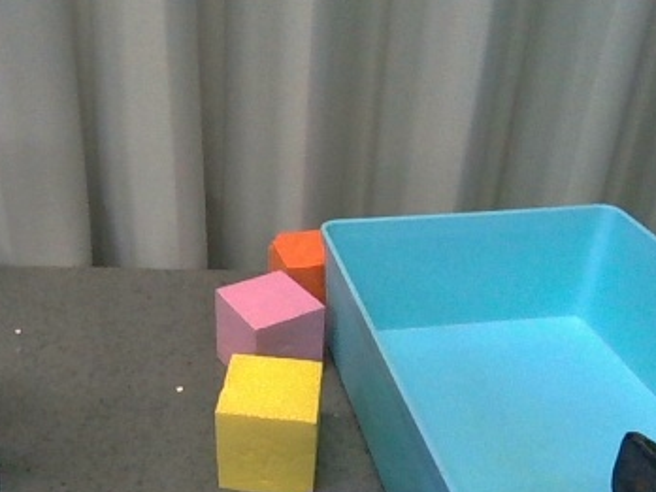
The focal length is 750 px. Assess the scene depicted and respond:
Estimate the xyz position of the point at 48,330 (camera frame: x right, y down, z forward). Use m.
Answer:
(-0.229, 0.069, 0.590)

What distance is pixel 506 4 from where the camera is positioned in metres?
0.63

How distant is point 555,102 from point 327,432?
370 mm

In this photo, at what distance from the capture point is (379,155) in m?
0.73

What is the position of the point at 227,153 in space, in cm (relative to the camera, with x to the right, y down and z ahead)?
(-9.4, -8.5, 69.6)

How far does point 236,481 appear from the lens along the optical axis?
450mm

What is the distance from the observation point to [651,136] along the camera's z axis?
27.88 inches

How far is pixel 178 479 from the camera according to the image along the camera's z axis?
457 mm

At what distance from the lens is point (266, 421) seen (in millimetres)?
424

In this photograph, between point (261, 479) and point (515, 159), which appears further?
point (515, 159)

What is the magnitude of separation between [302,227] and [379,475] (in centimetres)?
29.6

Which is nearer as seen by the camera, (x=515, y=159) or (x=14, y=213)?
(x=14, y=213)

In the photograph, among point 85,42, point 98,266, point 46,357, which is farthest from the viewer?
point 98,266

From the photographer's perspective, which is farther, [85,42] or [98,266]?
[98,266]

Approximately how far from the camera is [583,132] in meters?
0.67

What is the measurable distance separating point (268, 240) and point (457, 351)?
0.738ft

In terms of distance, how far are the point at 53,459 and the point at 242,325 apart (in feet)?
0.51

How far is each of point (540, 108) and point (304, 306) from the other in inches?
12.38

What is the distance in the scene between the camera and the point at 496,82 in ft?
2.19

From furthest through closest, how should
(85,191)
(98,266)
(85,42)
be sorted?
(98,266)
(85,191)
(85,42)

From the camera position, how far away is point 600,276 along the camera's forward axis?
0.63m

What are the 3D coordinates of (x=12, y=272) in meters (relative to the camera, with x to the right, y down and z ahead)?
(-0.293, 0.024, 0.668)

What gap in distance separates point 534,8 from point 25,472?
54.4 centimetres
